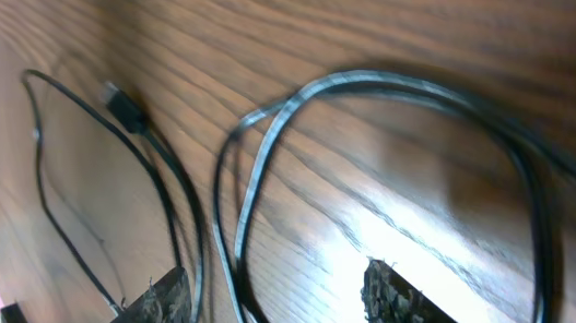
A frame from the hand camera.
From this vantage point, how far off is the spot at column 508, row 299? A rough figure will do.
Roughly 4 inches from the viewpoint.
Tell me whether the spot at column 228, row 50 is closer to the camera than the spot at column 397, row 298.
nope
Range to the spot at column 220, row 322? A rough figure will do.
8 inches from the camera.
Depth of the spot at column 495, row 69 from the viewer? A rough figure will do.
I'd say 4 inches.
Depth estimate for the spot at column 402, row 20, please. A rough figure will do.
That's 5 inches.
